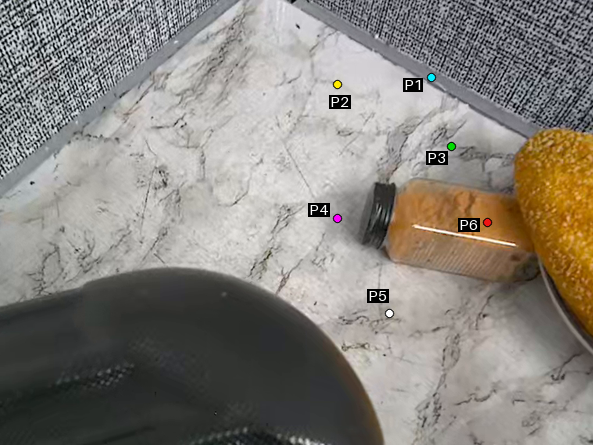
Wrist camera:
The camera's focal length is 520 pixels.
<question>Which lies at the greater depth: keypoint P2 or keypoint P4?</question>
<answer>Probably keypoint P2.</answer>
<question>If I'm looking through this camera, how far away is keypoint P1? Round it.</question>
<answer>48 cm, roughly.</answer>
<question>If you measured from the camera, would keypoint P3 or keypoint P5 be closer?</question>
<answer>That's keypoint P5.</answer>
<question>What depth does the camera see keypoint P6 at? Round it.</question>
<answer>Keypoint P6 sits about 36 cm away.</answer>
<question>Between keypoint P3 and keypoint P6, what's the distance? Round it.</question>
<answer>10 cm</answer>
